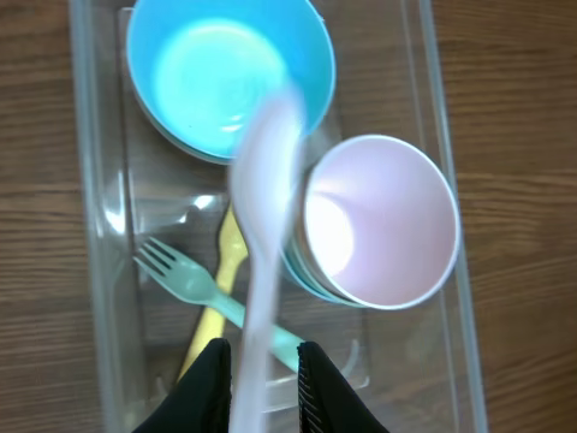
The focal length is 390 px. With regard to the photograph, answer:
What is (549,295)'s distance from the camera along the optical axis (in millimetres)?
363

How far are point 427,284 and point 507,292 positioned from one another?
218 mm

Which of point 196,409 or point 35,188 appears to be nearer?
point 196,409

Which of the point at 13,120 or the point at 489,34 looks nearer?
the point at 13,120

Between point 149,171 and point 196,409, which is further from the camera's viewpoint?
point 149,171

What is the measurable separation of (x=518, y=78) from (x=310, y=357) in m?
0.392

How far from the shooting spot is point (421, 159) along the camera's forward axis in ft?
0.602

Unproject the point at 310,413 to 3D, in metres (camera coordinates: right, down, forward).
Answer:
(0.004, 0.038, 0.076)

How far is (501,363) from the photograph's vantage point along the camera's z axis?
13.36 inches

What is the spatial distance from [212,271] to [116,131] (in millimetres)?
114

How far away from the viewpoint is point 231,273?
0.262m

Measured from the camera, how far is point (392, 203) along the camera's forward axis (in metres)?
0.200

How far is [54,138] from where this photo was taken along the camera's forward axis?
0.796 feet

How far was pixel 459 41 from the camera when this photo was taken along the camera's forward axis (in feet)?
1.165

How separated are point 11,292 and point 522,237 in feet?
1.314

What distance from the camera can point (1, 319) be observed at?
0.225 m

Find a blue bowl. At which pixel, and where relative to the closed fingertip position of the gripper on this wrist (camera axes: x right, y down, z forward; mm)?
[206,83], offset (-48, -122, 161)

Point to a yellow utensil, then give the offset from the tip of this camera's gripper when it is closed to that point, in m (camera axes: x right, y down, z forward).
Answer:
(227, 245), offset (-0.035, -0.014, 0.169)

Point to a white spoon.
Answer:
(268, 168)

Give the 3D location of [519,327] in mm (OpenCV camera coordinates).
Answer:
(201, 97, 349)

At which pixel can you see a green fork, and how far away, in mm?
(176, 276), 253 mm
